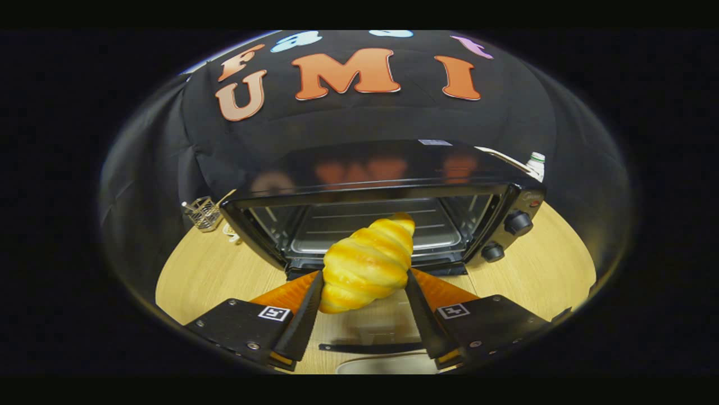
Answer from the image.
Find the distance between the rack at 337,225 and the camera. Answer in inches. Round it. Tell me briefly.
Close to 13 inches.
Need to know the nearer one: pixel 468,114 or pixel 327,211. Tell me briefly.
Pixel 327,211, I think.
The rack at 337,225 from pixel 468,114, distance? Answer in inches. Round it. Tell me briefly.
Roughly 30 inches.
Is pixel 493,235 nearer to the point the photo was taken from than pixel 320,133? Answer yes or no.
Yes
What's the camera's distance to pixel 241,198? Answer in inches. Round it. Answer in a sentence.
It's roughly 7 inches from the lens.
